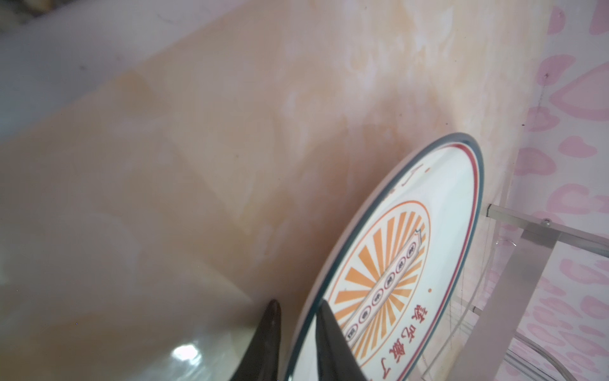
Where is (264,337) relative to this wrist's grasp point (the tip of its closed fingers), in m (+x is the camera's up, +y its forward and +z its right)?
(0.005, -0.024, -0.010)

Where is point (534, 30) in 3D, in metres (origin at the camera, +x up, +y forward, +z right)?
(0.145, 0.206, 0.231)

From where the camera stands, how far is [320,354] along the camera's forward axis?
0.07 meters

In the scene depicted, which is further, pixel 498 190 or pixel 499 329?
pixel 498 190

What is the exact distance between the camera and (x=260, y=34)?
61 millimetres

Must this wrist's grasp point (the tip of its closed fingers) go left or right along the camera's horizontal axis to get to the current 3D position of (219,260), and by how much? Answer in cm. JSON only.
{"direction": "left", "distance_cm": 2.5}

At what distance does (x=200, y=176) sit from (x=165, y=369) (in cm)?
6.3

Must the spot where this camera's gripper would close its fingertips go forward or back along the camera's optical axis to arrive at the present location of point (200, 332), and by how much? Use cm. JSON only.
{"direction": "back", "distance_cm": 1.8}

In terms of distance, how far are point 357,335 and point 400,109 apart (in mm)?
130

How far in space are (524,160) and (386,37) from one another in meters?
0.45

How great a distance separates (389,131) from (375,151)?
14 millimetres

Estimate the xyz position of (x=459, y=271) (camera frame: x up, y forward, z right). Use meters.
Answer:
(-0.066, 0.187, 0.144)

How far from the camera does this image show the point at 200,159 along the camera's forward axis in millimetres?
60

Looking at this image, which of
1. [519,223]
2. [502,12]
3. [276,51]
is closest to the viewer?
[276,51]

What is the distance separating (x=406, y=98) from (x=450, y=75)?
0.163 ft

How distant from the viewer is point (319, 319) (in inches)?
3.10

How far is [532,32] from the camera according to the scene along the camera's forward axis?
20.4 centimetres

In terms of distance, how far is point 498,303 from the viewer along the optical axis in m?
0.25

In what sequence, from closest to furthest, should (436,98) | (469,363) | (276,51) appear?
(276,51) < (436,98) < (469,363)

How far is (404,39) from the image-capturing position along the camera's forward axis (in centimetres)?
9.7

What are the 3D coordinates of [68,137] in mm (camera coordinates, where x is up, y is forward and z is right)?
(10, 45, -48)

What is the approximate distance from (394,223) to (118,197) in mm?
121

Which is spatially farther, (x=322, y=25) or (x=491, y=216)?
(x=491, y=216)

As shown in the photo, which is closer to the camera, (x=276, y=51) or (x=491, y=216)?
(x=276, y=51)

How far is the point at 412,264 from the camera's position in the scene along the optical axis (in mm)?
152

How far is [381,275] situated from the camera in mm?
131

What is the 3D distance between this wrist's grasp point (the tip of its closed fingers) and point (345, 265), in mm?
32
